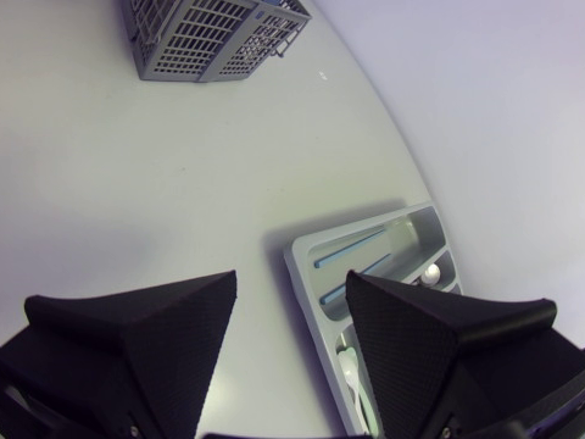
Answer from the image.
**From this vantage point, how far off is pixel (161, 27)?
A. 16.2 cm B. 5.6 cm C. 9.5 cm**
A.

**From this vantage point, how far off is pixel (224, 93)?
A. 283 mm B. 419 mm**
A.

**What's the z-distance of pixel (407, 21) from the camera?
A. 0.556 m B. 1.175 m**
A.

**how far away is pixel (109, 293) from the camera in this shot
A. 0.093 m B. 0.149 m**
B.

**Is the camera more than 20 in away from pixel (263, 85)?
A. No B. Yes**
A.

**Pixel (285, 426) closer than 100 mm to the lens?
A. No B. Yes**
A.

